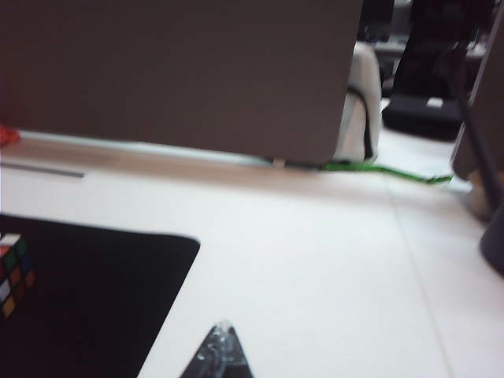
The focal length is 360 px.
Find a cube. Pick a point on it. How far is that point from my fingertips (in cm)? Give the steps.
Where the fingertips would meet: at (223, 327), depth ≈ 9.6 cm
Cube: at (14, 272), depth ≈ 34.5 cm
Forward = object depth − fingertip depth = 34.5 − 9.6 = 24.9 cm
Right of the fingertips ≈ -22.3 cm
Down from the fingertips ≈ 4.4 cm
Straight-line distance = √(forward² + right² + down²) = √(24.9² + (-22.3)² + 4.4²) = 33.7 cm
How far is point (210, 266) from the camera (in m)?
0.425
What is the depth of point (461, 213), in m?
0.583
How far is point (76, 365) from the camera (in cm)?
29.8
